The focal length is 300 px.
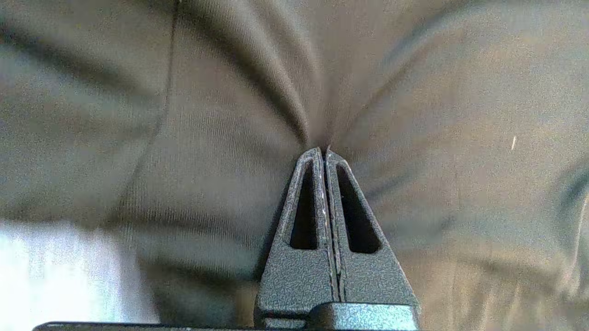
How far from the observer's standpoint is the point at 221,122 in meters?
0.121

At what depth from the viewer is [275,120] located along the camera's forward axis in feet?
0.431

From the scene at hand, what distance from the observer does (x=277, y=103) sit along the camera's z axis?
0.130 metres

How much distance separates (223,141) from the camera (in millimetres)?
122

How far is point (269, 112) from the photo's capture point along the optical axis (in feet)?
0.425

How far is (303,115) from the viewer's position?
13.5 cm

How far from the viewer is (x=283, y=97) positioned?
0.426 feet

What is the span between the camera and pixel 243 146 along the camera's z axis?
4.94 inches
